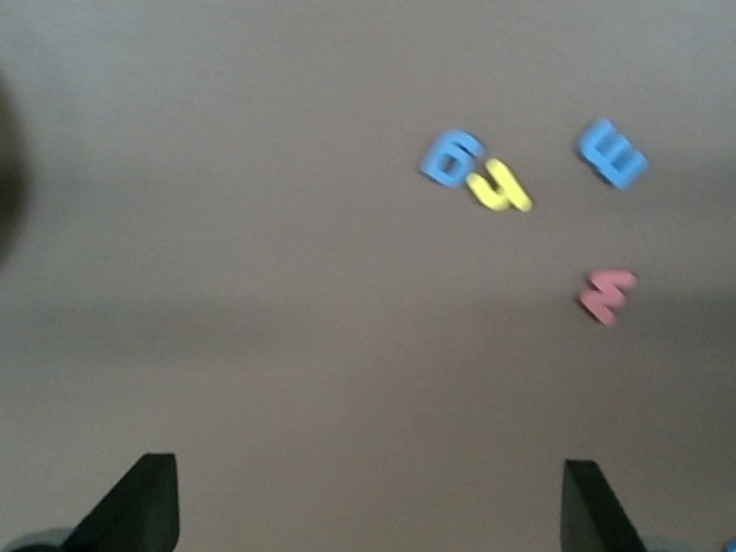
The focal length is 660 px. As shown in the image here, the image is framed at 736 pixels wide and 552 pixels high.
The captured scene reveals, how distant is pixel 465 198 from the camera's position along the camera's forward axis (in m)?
0.390

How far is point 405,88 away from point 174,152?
0.463 ft

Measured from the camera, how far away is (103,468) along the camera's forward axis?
0.450 m

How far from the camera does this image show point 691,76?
1.193 ft

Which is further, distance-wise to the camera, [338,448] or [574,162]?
[338,448]

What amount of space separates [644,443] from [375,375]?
0.185 meters

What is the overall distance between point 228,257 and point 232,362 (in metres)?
0.069

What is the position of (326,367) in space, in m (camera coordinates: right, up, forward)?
(-0.026, -0.058, 0.424)

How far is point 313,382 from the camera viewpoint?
42.7cm

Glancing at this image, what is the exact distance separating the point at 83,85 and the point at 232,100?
0.085 m

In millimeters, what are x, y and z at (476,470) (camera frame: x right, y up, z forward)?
(73, -129, 439)

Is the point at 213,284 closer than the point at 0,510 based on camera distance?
Yes

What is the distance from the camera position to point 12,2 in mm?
371

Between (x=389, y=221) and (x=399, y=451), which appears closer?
(x=389, y=221)

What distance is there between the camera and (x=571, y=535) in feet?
0.463

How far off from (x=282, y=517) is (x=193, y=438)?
3.22 inches

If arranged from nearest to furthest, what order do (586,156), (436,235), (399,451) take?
(586,156) < (436,235) < (399,451)

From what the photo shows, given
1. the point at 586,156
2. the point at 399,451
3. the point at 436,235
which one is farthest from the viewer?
the point at 399,451

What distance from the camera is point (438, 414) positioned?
1.410ft

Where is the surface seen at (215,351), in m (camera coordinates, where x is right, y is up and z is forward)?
(-0.096, -0.048, 0.424)

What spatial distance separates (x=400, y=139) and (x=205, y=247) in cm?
13.6

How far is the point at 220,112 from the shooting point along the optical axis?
0.383 m

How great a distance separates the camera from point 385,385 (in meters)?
0.426
